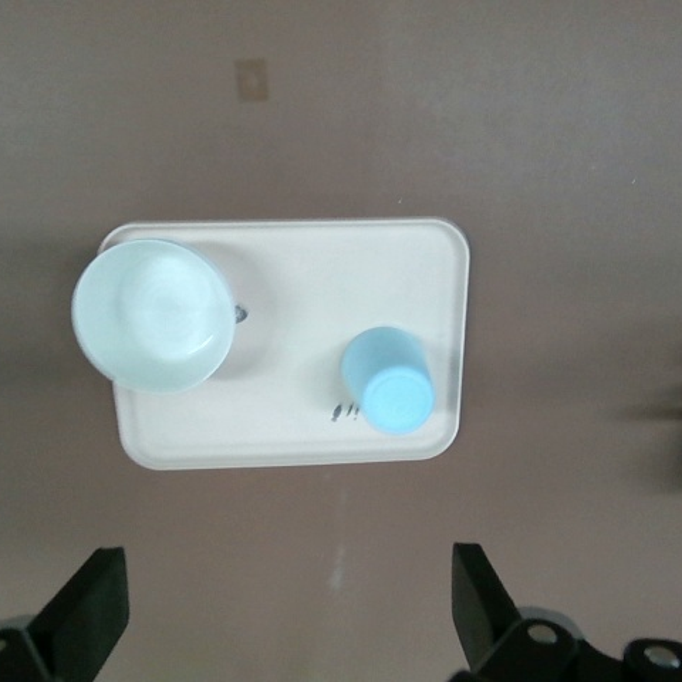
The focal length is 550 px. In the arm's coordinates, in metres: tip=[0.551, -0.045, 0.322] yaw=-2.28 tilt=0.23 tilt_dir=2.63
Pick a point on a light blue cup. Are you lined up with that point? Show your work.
Light blue cup: pixel (384, 363)
Where the gripper would land: (296, 302)
Offset right in the picture ≈ 0.066 m
Offset up in the picture ≈ -0.034 m
Picture right, in the arm's axes = (cos(yaw), sin(yaw)) = (cos(-2.28), sin(-2.28)) = (-0.651, -0.759)
Picture up, in the arm's axes = (-sin(yaw), cos(yaw)) = (0.759, -0.651)
Move = offset right × picture right + offset up × picture up = 0.066 × (-0.651, -0.759) + (-0.034) × (0.759, -0.651) = (-0.069, -0.028) m
Goal = tip + move = (0.551, -0.045) + (-0.069, -0.028) = (0.482, -0.073) m
Length of the move = √((-0.069)² + (-0.028)²) = 0.074 m
Lined up (within 0.02 m)? 0.074 ≥ 0.02, so no
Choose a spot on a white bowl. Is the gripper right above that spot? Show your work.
White bowl: pixel (154, 304)
Where the gripper would land: (296, 302)
Offset right in the picture ≈ -0.114 m
Offset up in the picture ≈ 0.006 m
Picture right, in the arm's axes = (cos(yaw), sin(yaw)) = (cos(-2.28), sin(-2.28)) = (-0.651, -0.759)
Picture up, in the arm's axes = (-sin(yaw), cos(yaw)) = (0.759, -0.651)
Move = offset right × picture right + offset up × picture up = -0.114 × (-0.651, -0.759) + 0.006 × (0.759, -0.651) = (0.079, 0.083) m
Goal = tip + move = (0.551, -0.045) + (0.079, 0.083) = (0.630, 0.038) m
Length of the move = √(0.079² + 0.083²) = 0.115 m
Lined up (within 0.02 m)? 0.115 ≥ 0.02, so no
